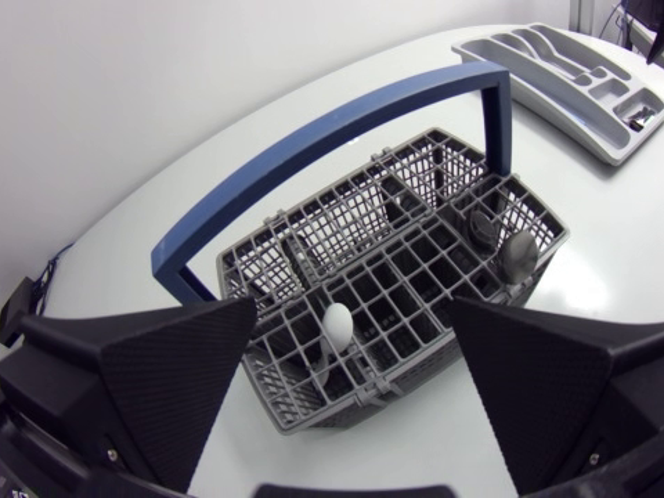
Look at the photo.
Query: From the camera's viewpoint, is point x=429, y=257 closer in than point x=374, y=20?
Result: Yes
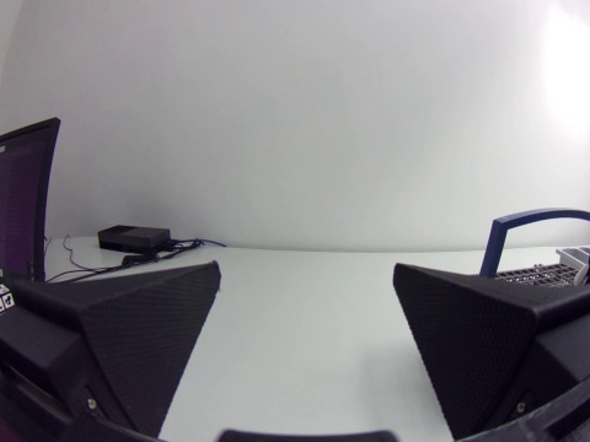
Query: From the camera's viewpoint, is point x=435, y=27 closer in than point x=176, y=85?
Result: Yes
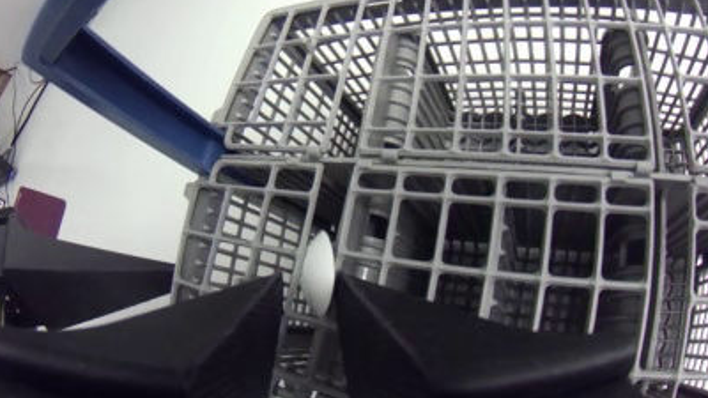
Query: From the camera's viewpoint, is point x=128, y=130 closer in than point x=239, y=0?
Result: Yes
